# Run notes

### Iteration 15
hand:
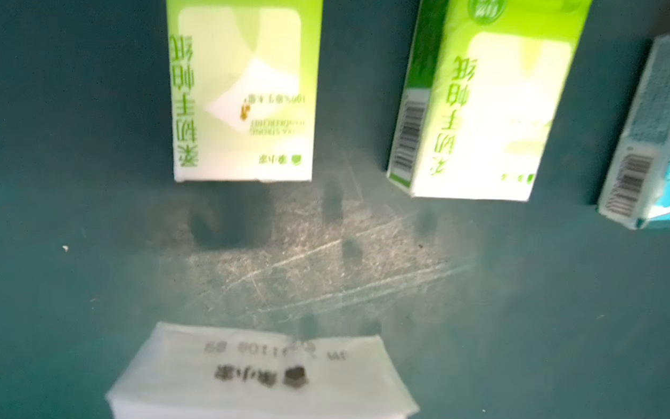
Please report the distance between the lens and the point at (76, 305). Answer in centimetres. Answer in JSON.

{"answer_cm": 15.7}

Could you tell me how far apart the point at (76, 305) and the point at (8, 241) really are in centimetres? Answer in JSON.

{"answer_cm": 4.2}


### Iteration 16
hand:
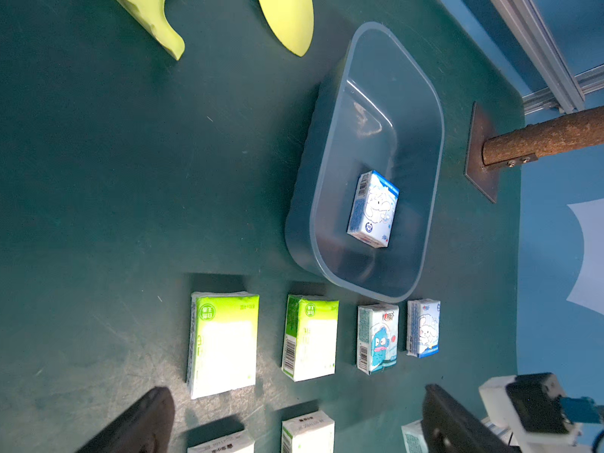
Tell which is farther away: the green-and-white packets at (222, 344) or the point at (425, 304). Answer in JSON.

{"answer": "point at (425, 304)"}


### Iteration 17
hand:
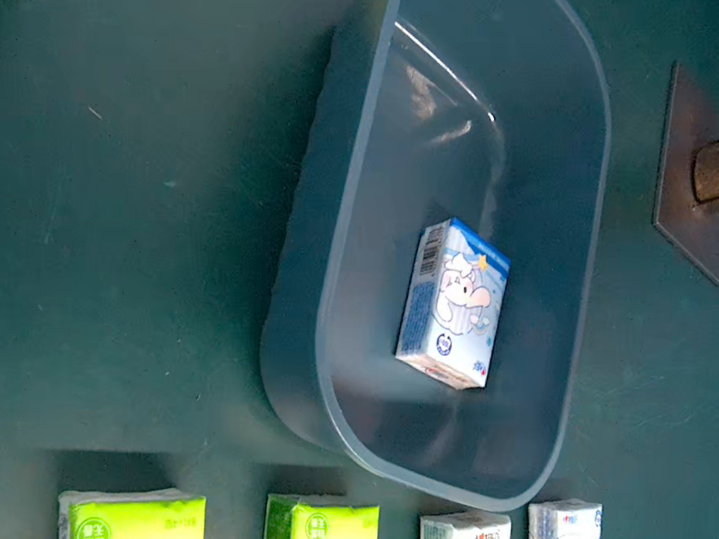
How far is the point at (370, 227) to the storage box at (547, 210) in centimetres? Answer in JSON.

{"answer_cm": 10.5}

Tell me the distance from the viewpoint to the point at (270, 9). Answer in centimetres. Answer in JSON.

{"answer_cm": 27.3}

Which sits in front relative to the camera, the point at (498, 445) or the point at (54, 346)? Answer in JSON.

{"answer": "point at (54, 346)"}

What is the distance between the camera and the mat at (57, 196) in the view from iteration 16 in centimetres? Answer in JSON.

{"answer_cm": 16.4}

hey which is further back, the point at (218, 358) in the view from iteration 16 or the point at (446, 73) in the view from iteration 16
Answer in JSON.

{"answer": "point at (446, 73) in the view from iteration 16"}

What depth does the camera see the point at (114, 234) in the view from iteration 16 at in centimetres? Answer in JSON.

{"answer_cm": 17.9}

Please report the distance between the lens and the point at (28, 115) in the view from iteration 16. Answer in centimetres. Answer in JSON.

{"answer_cm": 15.8}

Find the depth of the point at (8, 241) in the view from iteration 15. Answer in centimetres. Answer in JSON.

{"answer_cm": 13.9}

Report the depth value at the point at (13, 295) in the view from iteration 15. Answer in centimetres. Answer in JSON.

{"answer_cm": 14.7}

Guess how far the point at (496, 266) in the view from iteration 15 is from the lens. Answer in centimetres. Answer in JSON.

{"answer_cm": 20.9}

